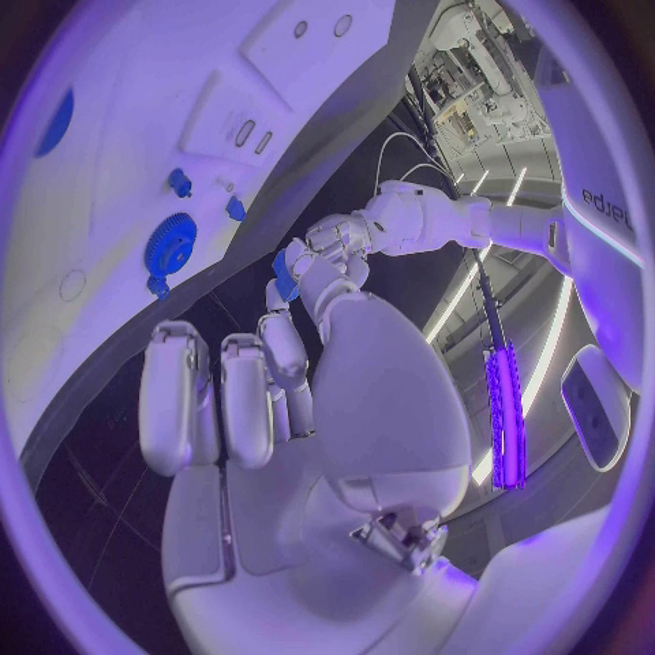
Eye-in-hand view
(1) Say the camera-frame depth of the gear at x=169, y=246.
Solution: about 0.133 metres
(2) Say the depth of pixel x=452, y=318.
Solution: about 2.717 metres
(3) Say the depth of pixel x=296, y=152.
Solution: about 0.249 metres
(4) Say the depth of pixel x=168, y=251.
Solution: about 0.134 metres
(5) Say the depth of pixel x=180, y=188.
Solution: about 0.102 metres
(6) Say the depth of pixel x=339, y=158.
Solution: about 0.464 metres
